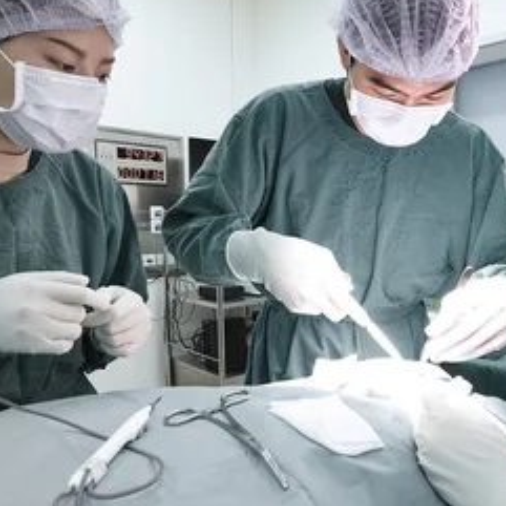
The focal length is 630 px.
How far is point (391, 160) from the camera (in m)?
0.95
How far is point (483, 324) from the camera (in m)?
0.87
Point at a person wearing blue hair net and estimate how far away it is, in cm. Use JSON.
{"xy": [370, 190], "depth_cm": 94.6}
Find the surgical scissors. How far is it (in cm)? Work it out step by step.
Position in the image: (232, 429)
Endpoints: (175, 410), (286, 477)
Size in the image = √((286 - 175)² + (477 - 410)²) = 130 px
Real size ≈ 13.4 cm
Depth = focal length × real size / size in the image = 630 × 13.4 / 130 = 64.9 cm
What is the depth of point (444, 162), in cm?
96.2
